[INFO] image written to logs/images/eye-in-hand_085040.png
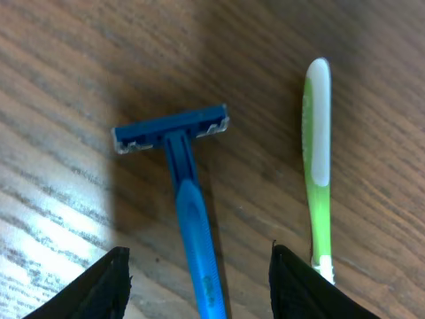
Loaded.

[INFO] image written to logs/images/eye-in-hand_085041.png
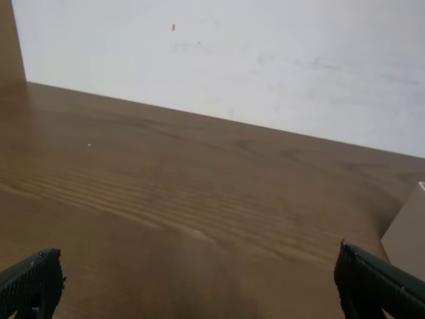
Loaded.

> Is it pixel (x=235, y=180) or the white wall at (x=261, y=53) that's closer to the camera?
pixel (x=235, y=180)
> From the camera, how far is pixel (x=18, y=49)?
24.5 inches
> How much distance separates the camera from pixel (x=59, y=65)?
24.8 inches
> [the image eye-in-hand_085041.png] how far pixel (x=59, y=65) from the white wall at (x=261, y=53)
17.6 inches
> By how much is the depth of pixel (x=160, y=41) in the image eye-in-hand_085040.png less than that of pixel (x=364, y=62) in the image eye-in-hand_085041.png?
16.6 inches
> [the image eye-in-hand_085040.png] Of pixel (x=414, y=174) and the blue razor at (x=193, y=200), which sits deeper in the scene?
pixel (x=414, y=174)
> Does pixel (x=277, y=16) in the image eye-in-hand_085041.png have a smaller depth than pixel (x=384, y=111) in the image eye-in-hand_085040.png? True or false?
false
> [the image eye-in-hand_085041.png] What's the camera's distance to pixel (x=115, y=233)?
12.2 inches
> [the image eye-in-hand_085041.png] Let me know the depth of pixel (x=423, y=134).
22.7 inches
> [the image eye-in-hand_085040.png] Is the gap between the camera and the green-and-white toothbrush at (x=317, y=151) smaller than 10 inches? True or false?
true
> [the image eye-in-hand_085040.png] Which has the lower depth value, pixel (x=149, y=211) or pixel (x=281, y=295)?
pixel (x=281, y=295)
